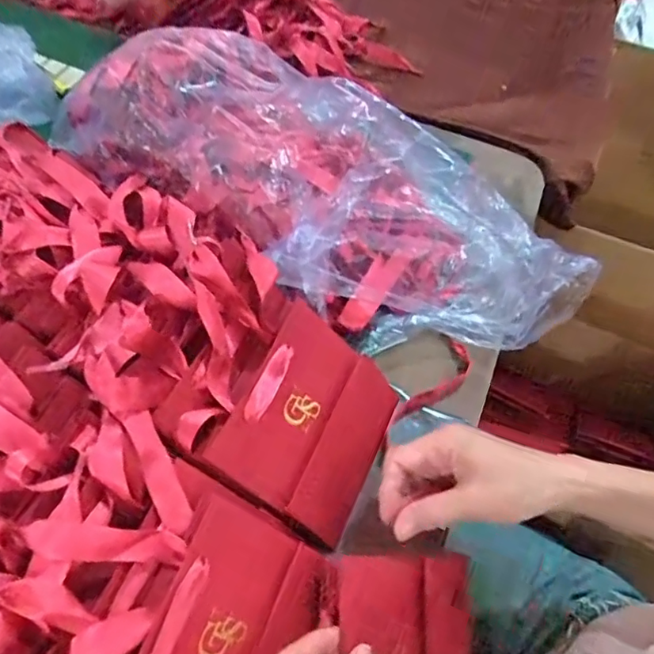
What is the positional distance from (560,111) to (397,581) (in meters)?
0.982

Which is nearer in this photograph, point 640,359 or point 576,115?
point 640,359

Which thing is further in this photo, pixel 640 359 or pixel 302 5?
pixel 640 359

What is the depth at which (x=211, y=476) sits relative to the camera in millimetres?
364

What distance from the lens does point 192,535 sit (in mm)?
334

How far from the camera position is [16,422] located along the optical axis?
1.067 feet

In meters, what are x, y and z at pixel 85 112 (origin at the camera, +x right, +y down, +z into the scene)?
(-0.231, -0.205, 0.521)

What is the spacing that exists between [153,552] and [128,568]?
15mm

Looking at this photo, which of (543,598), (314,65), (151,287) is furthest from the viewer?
(314,65)

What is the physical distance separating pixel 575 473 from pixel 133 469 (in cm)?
28.3

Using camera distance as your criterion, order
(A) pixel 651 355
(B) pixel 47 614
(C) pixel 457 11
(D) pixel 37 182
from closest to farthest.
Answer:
(B) pixel 47 614
(D) pixel 37 182
(A) pixel 651 355
(C) pixel 457 11

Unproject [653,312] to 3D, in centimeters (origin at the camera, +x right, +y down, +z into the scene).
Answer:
(45.8, -2.1, 76.4)

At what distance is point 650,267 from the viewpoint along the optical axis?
0.716 metres

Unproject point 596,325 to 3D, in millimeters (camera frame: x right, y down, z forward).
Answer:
(400, -3, 808)

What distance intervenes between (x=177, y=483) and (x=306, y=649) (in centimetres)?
12.5

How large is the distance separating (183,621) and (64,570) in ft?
0.243

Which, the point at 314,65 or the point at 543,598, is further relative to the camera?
the point at 314,65

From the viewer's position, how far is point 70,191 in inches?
16.58

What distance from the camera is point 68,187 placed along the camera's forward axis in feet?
1.383

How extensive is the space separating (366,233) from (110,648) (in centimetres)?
33.1

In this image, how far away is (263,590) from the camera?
34.8 cm

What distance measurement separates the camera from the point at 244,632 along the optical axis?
339 millimetres

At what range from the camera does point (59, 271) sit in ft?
1.259
